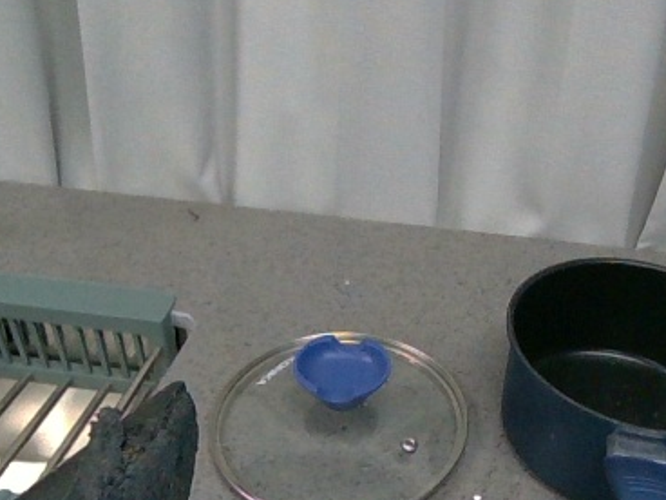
Q1. How far are the point at (310, 448) and the pot at (645, 375) from each other? Answer in a sentence.
A1. The direct distance between the point at (310, 448) and the pot at (645, 375) works out to 10.0 inches.

Q2. The point at (574, 22) or the point at (310, 448): which one is farther away from the camera? Answer in a sentence.
A2. Of the point at (574, 22) and the point at (310, 448), the one sitting further away is the point at (574, 22).

Q3. distance camera the pot at (645, 375)
Answer in a sentence.
A3. The pot at (645, 375) appears at a camera distance of 20.2 inches.

Q4. How far is the point at (357, 442) from me, looking through this camera? Answer in a sentence.
A4. Looking through the camera, the point at (357, 442) is about 18.7 inches away.

Q5. Please report the distance between the lens and the point at (417, 207). Answer in a sentence.
A5. From the lens, the point at (417, 207) is about 28.0 inches away.

